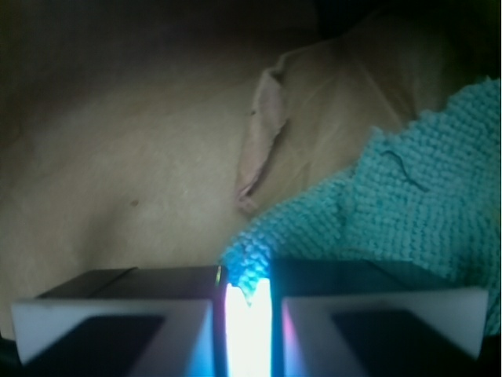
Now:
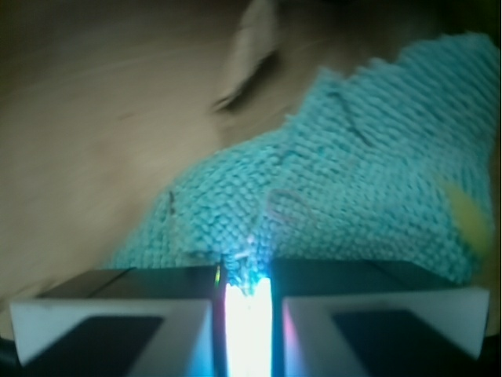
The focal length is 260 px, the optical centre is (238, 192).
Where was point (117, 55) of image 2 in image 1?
[124, 127]
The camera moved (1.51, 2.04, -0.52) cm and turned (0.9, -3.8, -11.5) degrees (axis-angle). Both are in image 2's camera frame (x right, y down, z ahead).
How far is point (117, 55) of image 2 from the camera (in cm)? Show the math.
Same point in image 1: (124, 127)
Lens distortion: too large to triangulate
Estimated depth ≈ 7.8 cm
